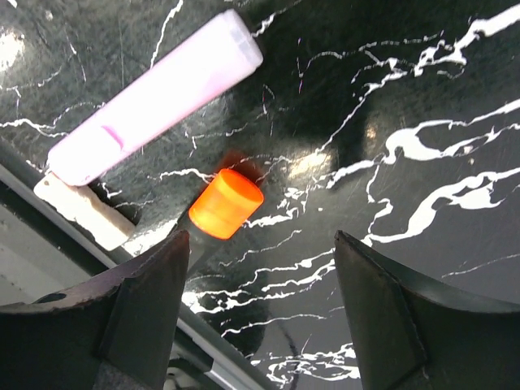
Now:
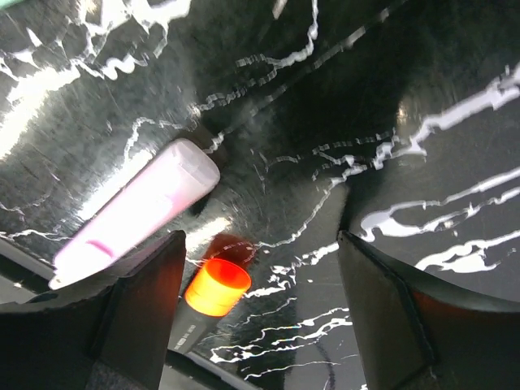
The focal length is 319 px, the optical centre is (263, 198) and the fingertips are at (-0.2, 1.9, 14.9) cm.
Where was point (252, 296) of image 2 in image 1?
[255, 226]
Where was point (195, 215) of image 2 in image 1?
[219, 115]
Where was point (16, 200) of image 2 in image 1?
[16, 77]
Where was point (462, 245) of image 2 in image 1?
[475, 176]
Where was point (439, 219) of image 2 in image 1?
[460, 143]
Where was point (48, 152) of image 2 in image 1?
[73, 15]
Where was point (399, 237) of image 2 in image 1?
[419, 161]
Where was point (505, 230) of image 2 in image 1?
[517, 161]
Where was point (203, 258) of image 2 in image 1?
[215, 173]
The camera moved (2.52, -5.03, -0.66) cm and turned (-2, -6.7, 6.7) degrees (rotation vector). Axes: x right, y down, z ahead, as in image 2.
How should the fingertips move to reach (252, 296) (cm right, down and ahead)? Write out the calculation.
Same point in image 1: (255, 226)
Lens distortion: small
With the camera's turn undone = (255, 226) rotated by (2, 6.7, -6.7) degrees = (295, 213)
Parallax in y = 213 - 296 = -83 px
Pixels from centre = 213 - 198 = 15 px
Depth = (focal length * move down - pixels from centre * move ahead) / parallax = (319 * (-5.03) - 15 * (-0.66)) / (-83) = (-1604.57 - (-9.9)) / (-83) = -1594.67 / (-83) = 19.2 cm
Right of the camera = (x - centre x) * depth / focal length = (252 - 263) * 19.2 / 319 = -0.7 cm
Down from the camera = (y - centre y) * depth / focal length = (296 - 198) * 19.2 / 319 = 5.9 cm
From the fingertips = (right, down, depth) - fingertips = (-0.7, 5.9, 19.2) - (-0.2, 1.9, 14.9) = (-0.5, 4.0, 4.3) cm
Would the fingertips close on that exact spot? no
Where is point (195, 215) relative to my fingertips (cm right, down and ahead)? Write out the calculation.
Same point in image 1: (219, 115)
Lens distortion: small
With the camera's turn undone = (219, 115) rotated by (2, 6.7, -6.7) degrees = (246, 108)
Parallax in y = 108 - 215 = -107 px
Pixels from centre = 108 - 198 = -90 px
Depth = (focal length * move down - pixels from centre * move ahead) / parallax = (319 * (-5.03) - (-90) * (-0.66)) / (-107) = (-1604.57 - 59.4) / (-107) = -1663.97 / (-107) = 15.6 cm
Right of the camera = (x - centre x) * depth / focal length = (195 - 263) * 15.6 / 319 = -3.3 cm
Down from the camera = (y - centre y) * depth / focal length = (215 - 198) * 15.6 / 319 = 0.8 cm
From the fingertips = (right, down, depth) - fingertips = (-3.3, 0.8, 15.6) - (-0.2, 1.9, 14.9) = (-3.1, -1.1, 0.7) cm
Would the fingertips close on that exact spot? maybe
